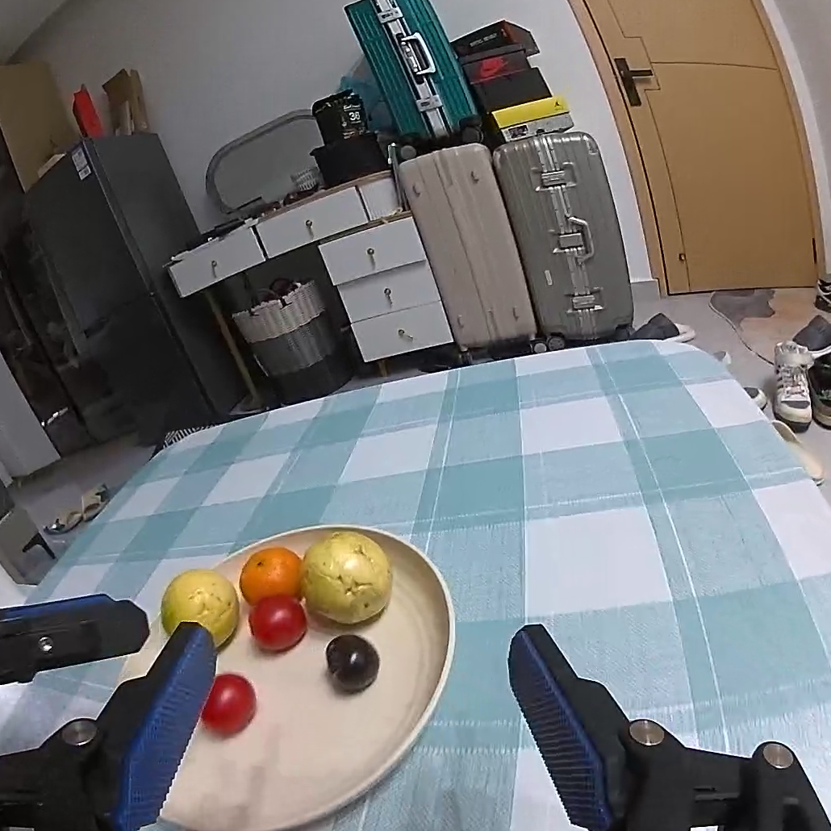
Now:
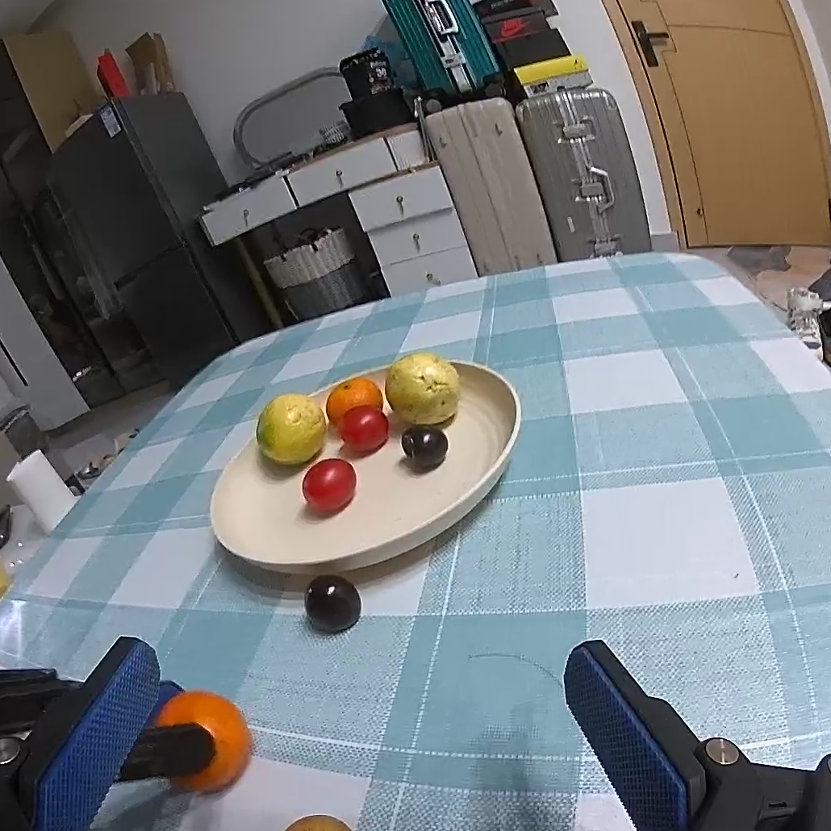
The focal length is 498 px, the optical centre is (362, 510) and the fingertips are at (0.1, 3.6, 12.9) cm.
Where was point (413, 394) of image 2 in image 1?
[329, 598]
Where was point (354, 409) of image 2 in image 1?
[267, 598]
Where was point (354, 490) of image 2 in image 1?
[258, 715]
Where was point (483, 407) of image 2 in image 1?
[416, 598]
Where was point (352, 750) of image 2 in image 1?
out of view
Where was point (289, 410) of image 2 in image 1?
[192, 597]
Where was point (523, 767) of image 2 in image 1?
out of view
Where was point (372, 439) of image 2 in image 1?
[286, 636]
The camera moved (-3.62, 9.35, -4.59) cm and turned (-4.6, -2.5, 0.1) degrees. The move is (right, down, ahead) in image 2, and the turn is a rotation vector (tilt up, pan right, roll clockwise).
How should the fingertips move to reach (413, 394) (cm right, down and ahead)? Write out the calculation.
In image 1: (329, 598)
Lens distortion: small
With the camera's turn undone = (329, 598) rotated by (4.6, 2.5, -0.1) degrees = (351, 557)
Shift in y = 557 - 394 = 163 px
Pixels from centre = 557 - 510 = 47 px
Depth = (focal length * move down - pixels from centre * move ahead) / shift = (498 * 9.35 - 47 * (-4.59)) / 163 = (4656.3 - (-215.73)) / 163 = 4872.03 / 163 = 29.9 cm
Right of the camera ~ 3.2 cm
Down from the camera ~ -7.1 cm
Offset = (right, down, depth) - fingertips = (3.2, -7.1, 29.9) - (0.1, 3.6, 12.9) = (3.1, -10.7, 17.0) cm
Between the fingers? no
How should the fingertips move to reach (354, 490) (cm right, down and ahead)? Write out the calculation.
In image 1: (258, 715)
Lens distortion: too large to triangulate
Depth ~ 28.1 cm
Right of the camera = (x - centre x) * depth / focal length = (354 - 362) * 28.1 / 498 = -0.5 cm
Down from the camera = (y - centre y) * depth / focal length = (490 - 510) * 28.1 / 498 = -1.1 cm
Offset = (right, down, depth) - fingertips = (-0.5, -1.1, 28.1) - (0.1, 3.6, 12.9) = (-0.6, -4.7, 15.2) cm
Between the fingers? no
